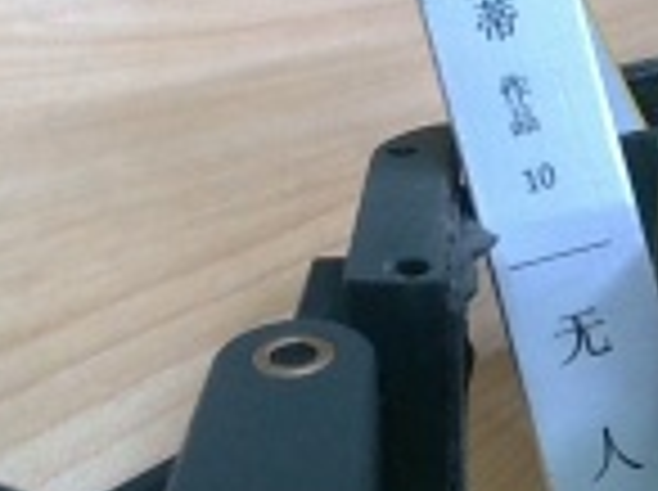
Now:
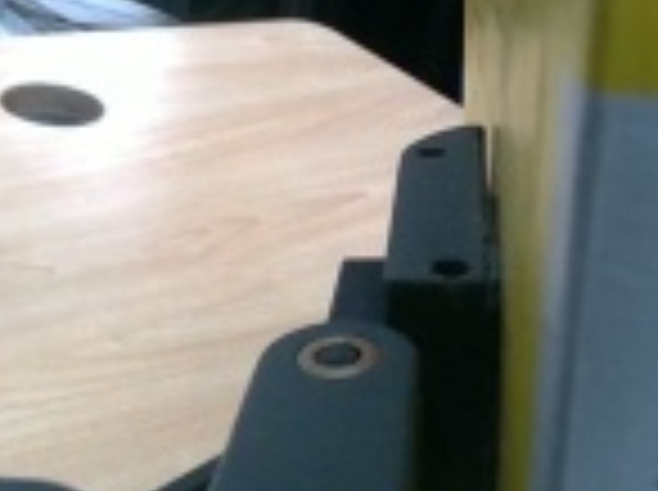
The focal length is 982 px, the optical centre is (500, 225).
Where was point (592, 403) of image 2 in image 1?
moved
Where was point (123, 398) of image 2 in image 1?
[40, 89]
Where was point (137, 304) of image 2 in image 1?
out of view
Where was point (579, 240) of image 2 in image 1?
moved
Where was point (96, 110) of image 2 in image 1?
out of view
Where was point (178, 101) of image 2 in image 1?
out of view
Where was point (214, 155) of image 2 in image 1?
out of view
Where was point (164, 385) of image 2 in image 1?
[94, 78]
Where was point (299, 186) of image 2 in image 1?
out of view
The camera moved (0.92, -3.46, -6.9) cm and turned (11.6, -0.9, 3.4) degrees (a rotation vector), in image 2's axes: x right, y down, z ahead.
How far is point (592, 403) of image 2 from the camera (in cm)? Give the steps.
Match in image 1: it moved, so can't triangulate
Depth by eye: about 5.5 cm
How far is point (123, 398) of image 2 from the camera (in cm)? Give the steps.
Match in image 1: (40, 89)
Lens distortion: small
Without the rotation = (40, 89) rotated by (-11.6, 0.9, -3.4) degrees = (59, 316)
Shift in y = 316 - 398 = -82 px
Pixels from centre = 316 - 225 = 91 px
Depth = (focal length * move down - pixels from centre * move ahead) / shift = (982 * (-3.46) - 91 * (-6.9)) / (-82) = (-3397.72 - (-627.9)) / (-82) = -2769.82 / (-82) = 33.8 cm
